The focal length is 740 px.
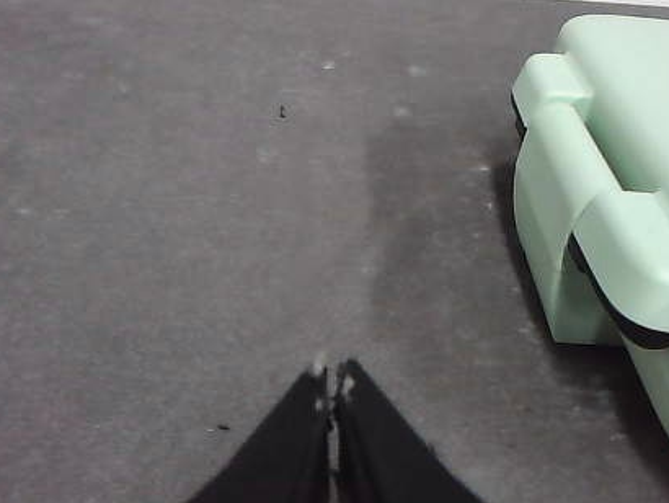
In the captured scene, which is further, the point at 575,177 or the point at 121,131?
the point at 121,131

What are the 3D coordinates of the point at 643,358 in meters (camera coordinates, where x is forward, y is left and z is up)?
(0.248, -0.102, -0.035)

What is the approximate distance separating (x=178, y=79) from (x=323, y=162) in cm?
13.4

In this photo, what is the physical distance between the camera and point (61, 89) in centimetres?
44.9

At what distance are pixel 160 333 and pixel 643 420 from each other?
0.182 meters

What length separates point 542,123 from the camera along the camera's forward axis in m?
0.309

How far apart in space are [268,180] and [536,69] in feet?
0.472

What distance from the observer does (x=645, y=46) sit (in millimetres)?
338

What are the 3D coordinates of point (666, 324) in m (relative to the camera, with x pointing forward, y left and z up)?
(0.217, -0.096, -0.021)

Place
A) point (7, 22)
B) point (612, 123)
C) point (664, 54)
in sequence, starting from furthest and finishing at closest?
point (7, 22) → point (664, 54) → point (612, 123)

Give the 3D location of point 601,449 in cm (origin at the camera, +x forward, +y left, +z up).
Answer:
(26.3, -9.2, -6.9)

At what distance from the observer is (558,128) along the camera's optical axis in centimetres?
29.9

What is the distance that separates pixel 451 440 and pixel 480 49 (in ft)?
1.248

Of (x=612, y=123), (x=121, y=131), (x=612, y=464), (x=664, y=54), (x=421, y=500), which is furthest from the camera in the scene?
(x=121, y=131)

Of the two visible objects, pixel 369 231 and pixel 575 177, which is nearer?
pixel 575 177

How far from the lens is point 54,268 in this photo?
315mm

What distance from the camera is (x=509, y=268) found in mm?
340

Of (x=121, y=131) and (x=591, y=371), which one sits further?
(x=121, y=131)

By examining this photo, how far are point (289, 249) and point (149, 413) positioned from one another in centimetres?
10.8

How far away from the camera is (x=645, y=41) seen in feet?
1.130

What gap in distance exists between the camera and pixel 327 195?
378 mm

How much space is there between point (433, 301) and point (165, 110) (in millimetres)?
215

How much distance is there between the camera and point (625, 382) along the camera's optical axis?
28.9cm
